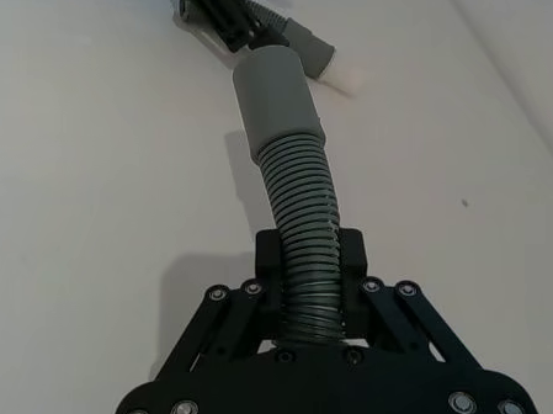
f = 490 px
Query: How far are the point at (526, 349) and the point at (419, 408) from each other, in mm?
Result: around 217mm
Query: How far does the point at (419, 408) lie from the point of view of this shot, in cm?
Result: around 9.8cm
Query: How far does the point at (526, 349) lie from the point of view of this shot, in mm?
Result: around 278mm
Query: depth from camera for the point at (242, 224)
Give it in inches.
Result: around 9.6in
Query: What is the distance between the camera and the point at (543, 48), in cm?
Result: around 48.9cm
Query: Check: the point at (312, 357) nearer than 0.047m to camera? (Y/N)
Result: N
